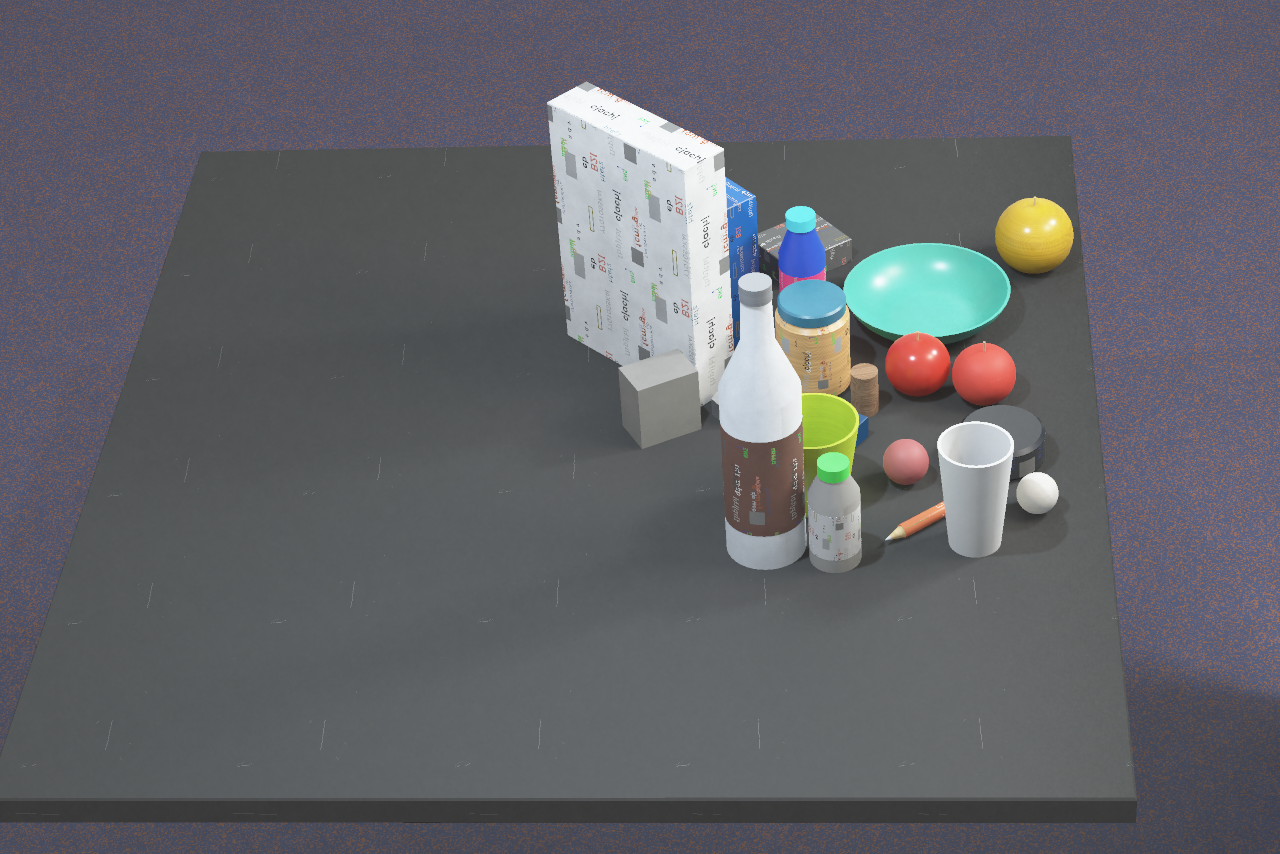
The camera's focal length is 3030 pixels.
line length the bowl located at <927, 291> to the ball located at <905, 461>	1.1 ft
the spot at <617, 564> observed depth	9.4 ft
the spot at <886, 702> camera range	8.8 ft
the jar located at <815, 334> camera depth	9.9 ft
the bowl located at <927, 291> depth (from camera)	10.5 ft
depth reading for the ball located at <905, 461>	9.6 ft
